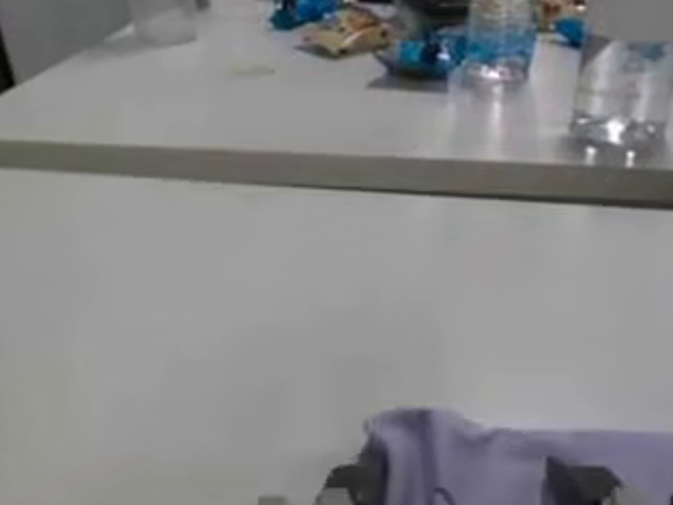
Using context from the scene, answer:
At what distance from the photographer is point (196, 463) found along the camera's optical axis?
0.237m

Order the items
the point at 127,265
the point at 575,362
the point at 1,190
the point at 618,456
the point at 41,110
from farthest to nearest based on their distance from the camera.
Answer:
1. the point at 41,110
2. the point at 1,190
3. the point at 127,265
4. the point at 575,362
5. the point at 618,456

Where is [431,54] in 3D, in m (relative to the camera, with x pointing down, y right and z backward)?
(-0.167, 0.082, -0.610)

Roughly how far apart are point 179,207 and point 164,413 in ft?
0.544

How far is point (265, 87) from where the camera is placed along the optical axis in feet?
1.971

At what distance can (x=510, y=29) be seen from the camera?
0.591 m

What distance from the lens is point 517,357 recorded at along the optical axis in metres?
0.277

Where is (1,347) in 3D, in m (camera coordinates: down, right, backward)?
(0.038, -0.131, -0.297)

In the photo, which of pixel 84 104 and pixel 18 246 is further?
pixel 84 104

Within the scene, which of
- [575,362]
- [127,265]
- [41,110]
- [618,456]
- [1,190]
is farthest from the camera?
[41,110]

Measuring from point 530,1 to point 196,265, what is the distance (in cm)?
39.2

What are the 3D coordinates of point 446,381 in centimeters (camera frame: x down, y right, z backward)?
(4.9, 4.2, -26.7)

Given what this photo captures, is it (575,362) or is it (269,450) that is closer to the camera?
(269,450)

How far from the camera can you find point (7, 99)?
0.571 m

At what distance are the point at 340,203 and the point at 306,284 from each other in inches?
3.41

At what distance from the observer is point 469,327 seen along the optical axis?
0.296 metres

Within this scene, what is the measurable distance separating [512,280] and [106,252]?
196mm

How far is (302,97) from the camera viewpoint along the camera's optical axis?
0.572 meters

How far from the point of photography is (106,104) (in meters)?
0.562

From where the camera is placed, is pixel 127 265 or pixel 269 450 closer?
pixel 269 450

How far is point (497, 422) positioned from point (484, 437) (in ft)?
0.037

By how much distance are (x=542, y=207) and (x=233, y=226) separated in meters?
0.171

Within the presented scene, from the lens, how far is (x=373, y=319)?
0.304m
